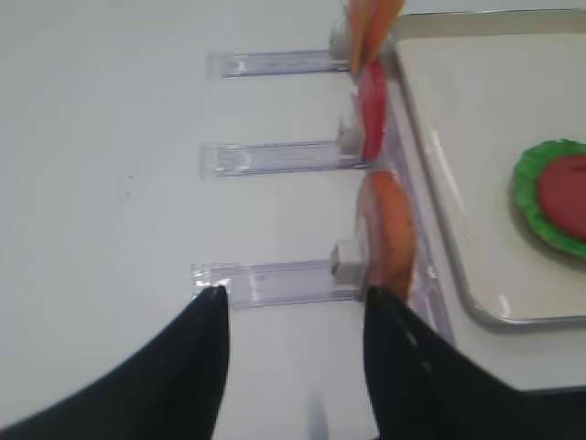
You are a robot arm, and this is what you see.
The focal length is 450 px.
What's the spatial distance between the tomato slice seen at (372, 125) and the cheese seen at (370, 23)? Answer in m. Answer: 0.135 meters
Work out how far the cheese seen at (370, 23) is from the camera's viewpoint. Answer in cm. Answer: 43.3 centimeters
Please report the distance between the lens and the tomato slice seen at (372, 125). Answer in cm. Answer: 35.6 centimeters
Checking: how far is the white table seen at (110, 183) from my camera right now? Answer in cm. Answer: 39.8 centimeters
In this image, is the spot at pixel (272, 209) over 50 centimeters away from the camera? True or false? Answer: false
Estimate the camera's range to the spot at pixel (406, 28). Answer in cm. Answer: 51.4 centimeters
